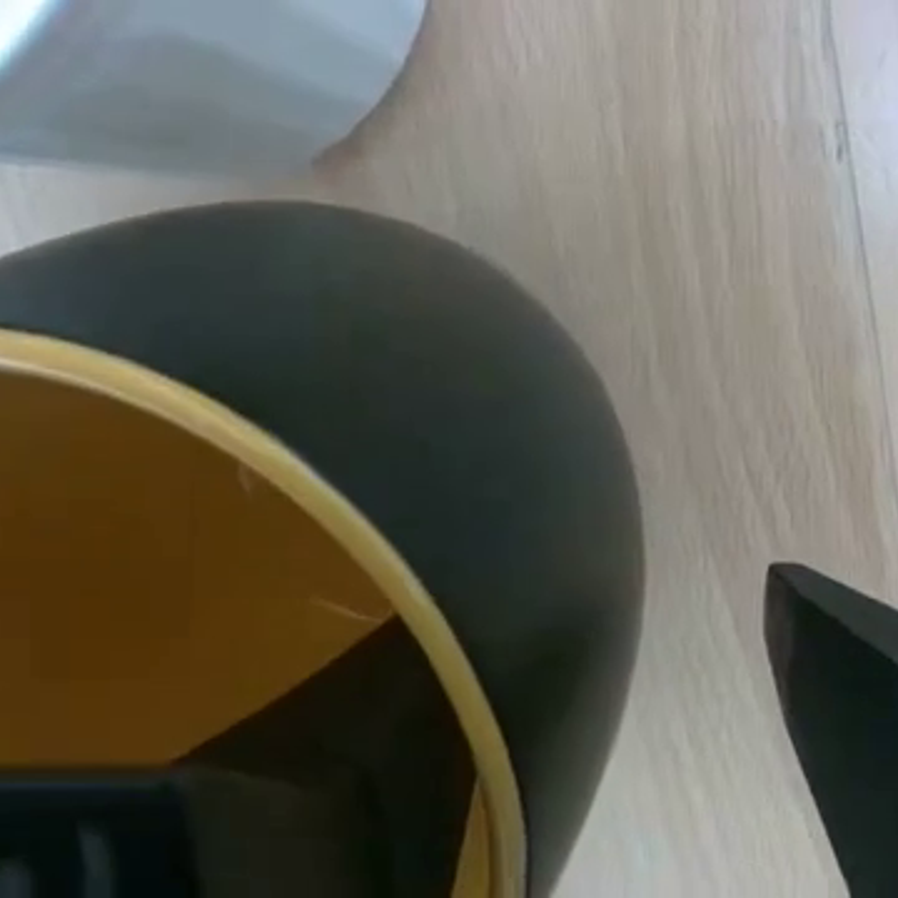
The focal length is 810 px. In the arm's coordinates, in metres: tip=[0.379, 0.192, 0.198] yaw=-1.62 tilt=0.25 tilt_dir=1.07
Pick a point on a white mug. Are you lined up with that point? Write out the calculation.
White mug: pixel (175, 86)
Where the gripper would land: (665, 472)
Offset right in the image ≈ -0.058 m
Offset up in the image ≈ 0.064 m
Image right, in the arm's axes = (cos(yaw), sin(yaw)) = (cos(-1.62), sin(-1.62)) = (-0.049, -0.999)
Image up, in the arm's axes = (-sin(yaw), cos(yaw)) = (0.999, -0.049)
Move = offset right · image right + offset up · image up = -0.058 · (-0.049, -0.999) + 0.064 · (0.999, -0.049) = (0.067, 0.055) m
Target = tip + move = (0.379, 0.192) + (0.067, 0.055) = (0.446, 0.247) m
Length of the move = √(0.067² + 0.055²) = 0.087 m
Lined up (within 0.02 m)? 0.087 ≥ 0.02, so no
